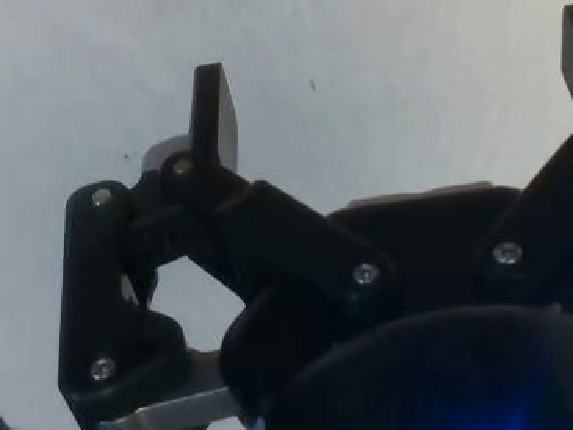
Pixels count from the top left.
Work out how far the spot at [291, 150] is from the camera's viewpoint.
A: 33.6 inches B: 56.5 inches C: 94.8 inches D: 20.0 inches
D

what is distance of the spot at [456, 139] to the camera
A: 64.8 inches B: 19.6 inches C: 35.6 inches
B

Work out how far the spot at [14, 28] is from the spot at [346, 49].
A: 6.5 inches B: 11.3 inches
A

What is the distance between the camera and the spot at [14, 28]?
A: 18.5 inches B: 12.4 inches C: 8.3 inches
A

Along the viewing direction, how far away is the spot at [282, 113]?
A: 8.4 inches B: 29.6 inches C: 12.8 inches D: 19.4 inches
D

Looking at this photo, what's the depth of the spot at [528, 113]?
A: 8.0 inches B: 19.0 inches C: 5.1 inches D: 12.3 inches
B

Distance of the spot at [346, 49] from camera < 40 inches?
A: No B: Yes
B

What distance separates the spot at [335, 194] from the camera?
A: 20.7 inches B: 11.4 inches
A

